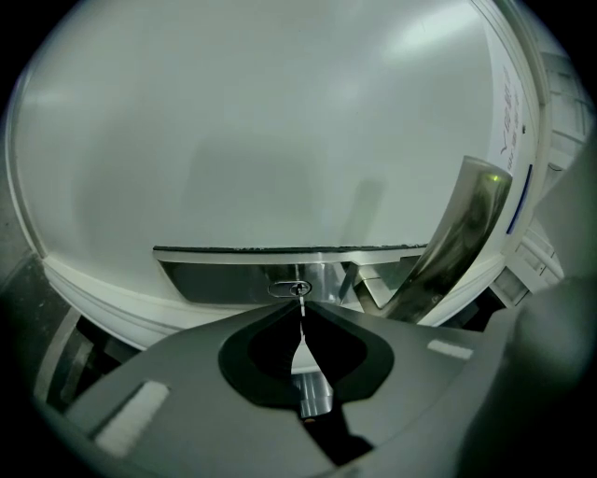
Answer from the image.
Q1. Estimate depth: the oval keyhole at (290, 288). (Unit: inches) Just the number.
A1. 4.8

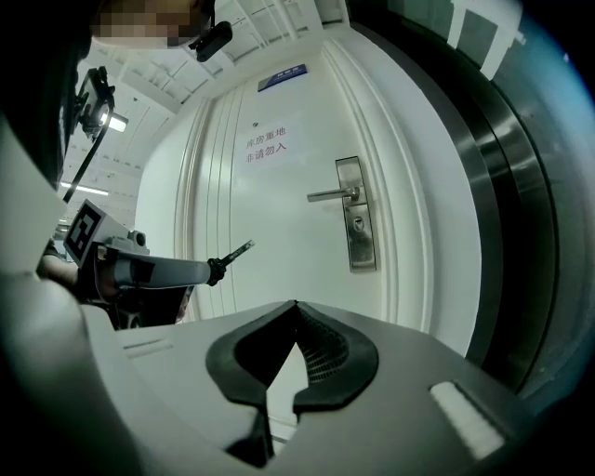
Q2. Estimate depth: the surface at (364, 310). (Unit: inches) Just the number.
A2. 13.1

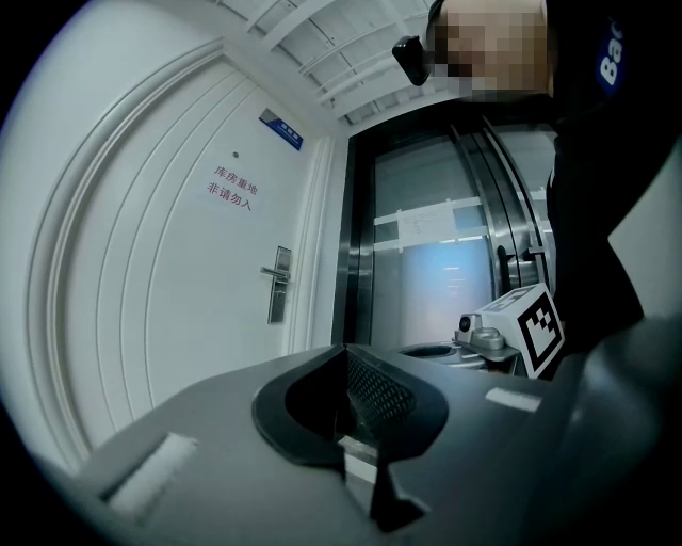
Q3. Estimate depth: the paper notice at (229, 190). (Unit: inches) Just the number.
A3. 19.1

